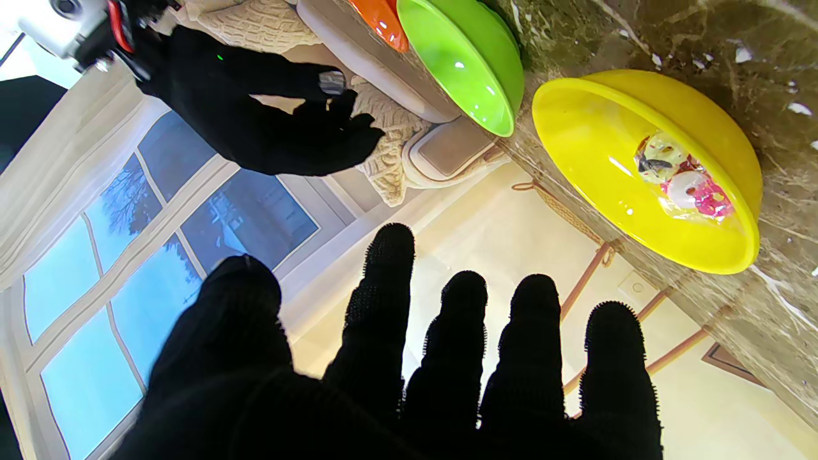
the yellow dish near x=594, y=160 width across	12.1 centimeters.
